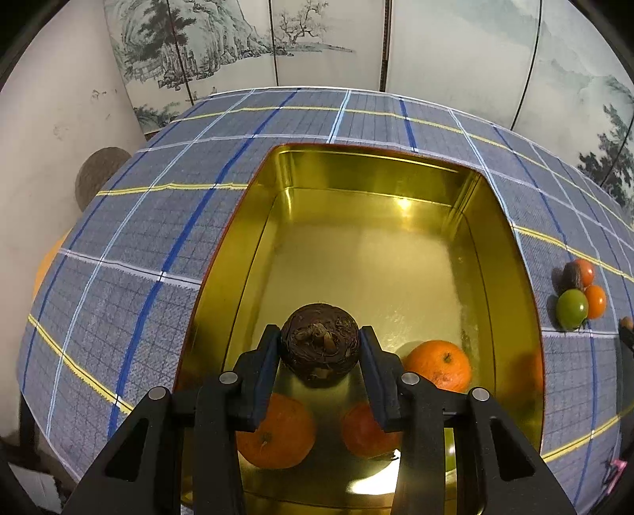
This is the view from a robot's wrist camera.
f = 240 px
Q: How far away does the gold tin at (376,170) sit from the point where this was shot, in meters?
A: Approximately 0.184m.
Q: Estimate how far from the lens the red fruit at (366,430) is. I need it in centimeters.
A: Approximately 9.1cm.
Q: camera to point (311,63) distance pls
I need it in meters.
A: Approximately 0.678m.
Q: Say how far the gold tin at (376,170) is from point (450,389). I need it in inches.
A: Approximately 6.5in.
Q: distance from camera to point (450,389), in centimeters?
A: Approximately 9.5cm.
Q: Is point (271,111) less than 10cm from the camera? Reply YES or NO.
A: NO.
